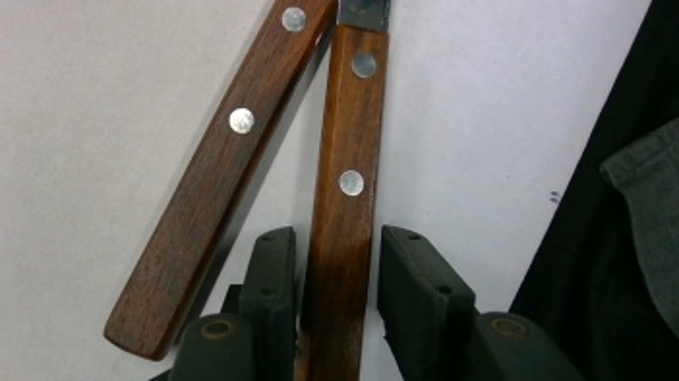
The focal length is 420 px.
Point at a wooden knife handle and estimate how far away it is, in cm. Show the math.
Position in the image: (329, 335)
Endpoints: (312, 226), (371, 232)
Span in pixels = √((371 − 312)² + (232 − 226)²) = 59 px
Real span ≈ 1.3 cm
Depth = focal length × real span ÷ span in pixels = 420 × 1.3 ÷ 59 = 9.3 cm
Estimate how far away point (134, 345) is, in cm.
10.1
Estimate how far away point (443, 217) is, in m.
0.11
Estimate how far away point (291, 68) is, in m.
0.10
